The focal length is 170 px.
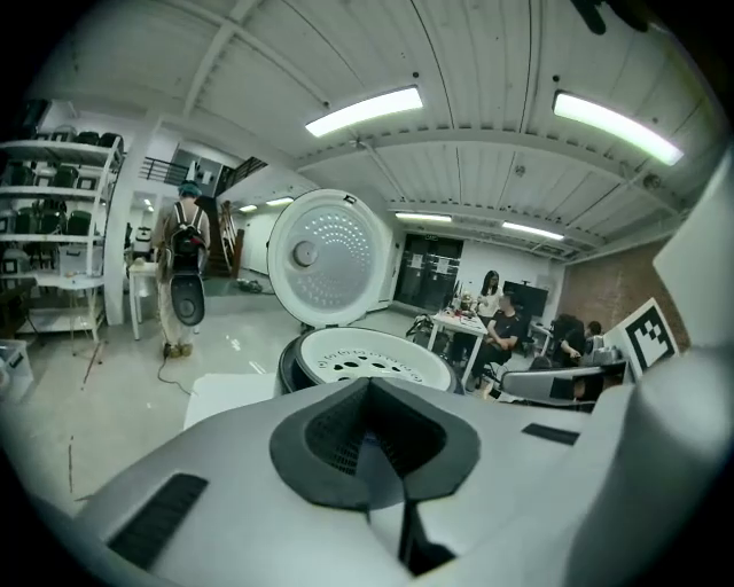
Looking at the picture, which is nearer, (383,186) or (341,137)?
(341,137)

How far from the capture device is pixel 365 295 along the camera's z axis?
1.330 feet

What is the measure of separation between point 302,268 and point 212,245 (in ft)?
17.939

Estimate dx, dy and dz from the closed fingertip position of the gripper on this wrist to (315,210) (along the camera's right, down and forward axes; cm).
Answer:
(-10.2, -20.0, 17.5)

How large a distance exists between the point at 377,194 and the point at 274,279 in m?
3.859

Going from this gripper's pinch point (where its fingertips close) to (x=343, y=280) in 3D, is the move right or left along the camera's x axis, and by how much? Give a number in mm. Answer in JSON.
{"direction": "left", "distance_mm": 62}

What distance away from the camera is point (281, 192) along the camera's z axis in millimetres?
3706

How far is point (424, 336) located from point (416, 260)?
118.48 inches

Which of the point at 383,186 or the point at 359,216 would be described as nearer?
the point at 359,216

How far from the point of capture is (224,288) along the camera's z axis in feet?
8.820

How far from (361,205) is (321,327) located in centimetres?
26.0

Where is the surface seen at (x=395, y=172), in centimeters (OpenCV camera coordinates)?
(44.9, -208.3, 263.8)

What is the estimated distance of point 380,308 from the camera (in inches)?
185.35

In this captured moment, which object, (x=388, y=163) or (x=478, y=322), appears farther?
(x=388, y=163)

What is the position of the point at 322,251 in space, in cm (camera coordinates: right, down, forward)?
(-8.7, -7.7, 31.4)

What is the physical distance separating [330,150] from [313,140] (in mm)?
304

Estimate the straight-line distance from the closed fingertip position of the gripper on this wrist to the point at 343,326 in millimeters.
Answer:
253

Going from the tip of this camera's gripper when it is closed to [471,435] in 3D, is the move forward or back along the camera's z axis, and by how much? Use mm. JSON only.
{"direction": "back", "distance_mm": 63}

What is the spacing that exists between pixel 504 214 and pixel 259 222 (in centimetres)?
566.8

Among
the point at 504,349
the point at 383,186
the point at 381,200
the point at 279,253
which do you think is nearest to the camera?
the point at 279,253

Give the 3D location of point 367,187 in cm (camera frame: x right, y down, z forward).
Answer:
(-3.3, -221.5, 332.1)

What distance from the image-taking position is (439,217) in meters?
3.077

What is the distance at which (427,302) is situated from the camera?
4539mm

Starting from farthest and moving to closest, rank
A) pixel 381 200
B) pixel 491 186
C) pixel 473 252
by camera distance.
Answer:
pixel 473 252, pixel 381 200, pixel 491 186

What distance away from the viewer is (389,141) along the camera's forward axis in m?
1.763

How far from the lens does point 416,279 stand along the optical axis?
4626mm

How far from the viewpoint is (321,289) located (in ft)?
1.069
